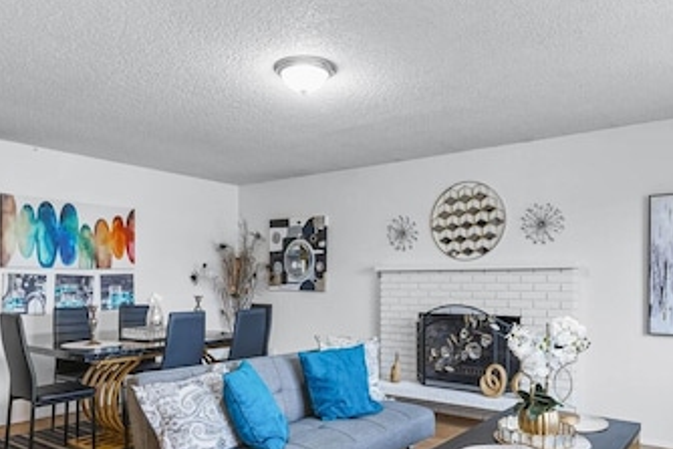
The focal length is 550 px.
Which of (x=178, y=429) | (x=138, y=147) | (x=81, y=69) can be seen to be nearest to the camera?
(x=178, y=429)

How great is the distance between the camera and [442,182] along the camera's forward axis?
17.1 feet

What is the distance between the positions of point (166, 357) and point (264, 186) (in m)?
3.15

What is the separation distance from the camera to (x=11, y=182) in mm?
4742

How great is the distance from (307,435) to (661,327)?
110 inches

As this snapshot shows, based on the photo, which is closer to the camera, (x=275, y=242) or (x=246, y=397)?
(x=246, y=397)

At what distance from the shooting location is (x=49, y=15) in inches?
98.4

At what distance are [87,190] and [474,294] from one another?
12.2 ft

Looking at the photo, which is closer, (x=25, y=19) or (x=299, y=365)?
(x=25, y=19)

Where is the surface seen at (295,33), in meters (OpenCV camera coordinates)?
(-0.20, -0.89, 2.69)

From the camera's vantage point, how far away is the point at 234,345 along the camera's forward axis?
4391 mm

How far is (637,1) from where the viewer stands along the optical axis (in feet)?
7.85

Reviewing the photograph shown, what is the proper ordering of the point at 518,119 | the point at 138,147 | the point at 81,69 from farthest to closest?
1. the point at 138,147
2. the point at 518,119
3. the point at 81,69

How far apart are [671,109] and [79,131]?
435 centimetres

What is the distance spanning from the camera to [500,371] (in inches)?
123

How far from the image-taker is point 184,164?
18.4ft

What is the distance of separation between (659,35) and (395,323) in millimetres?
3343

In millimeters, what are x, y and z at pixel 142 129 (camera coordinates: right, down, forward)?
(-1507, -715, 4356)

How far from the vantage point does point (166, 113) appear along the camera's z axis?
3942 millimetres

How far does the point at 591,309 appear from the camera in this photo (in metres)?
4.31

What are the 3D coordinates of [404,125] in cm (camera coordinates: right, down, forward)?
(51, -73, 427)

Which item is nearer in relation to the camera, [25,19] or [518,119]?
[25,19]

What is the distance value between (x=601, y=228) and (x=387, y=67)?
7.65 ft
